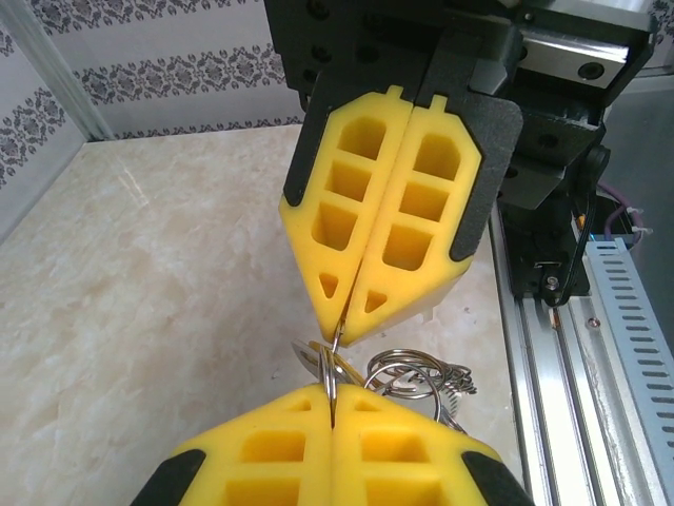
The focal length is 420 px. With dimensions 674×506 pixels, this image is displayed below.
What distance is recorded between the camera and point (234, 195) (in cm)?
60.1

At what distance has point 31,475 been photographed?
0.38 meters

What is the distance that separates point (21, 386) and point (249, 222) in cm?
31.6

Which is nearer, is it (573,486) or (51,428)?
(573,486)

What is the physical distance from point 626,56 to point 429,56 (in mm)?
49

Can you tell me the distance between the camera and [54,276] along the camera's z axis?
1.827 ft

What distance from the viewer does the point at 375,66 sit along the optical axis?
0.352 feet

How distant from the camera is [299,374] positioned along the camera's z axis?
0.40 meters

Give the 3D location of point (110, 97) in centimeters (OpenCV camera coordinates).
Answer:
(-42.3, -30.5, 78.9)

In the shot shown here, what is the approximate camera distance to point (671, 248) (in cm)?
41.3

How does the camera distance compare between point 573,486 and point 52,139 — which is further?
point 52,139

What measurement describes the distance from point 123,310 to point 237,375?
7.29 inches

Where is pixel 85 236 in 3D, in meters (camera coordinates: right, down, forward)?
(-0.358, -0.029, 0.602)

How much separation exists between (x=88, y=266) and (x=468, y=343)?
493mm

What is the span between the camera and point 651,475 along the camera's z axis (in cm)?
29.8

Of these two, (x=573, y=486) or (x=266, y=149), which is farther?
(x=266, y=149)

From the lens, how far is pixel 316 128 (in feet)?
0.35

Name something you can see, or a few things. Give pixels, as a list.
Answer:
- keyring (329, 373)
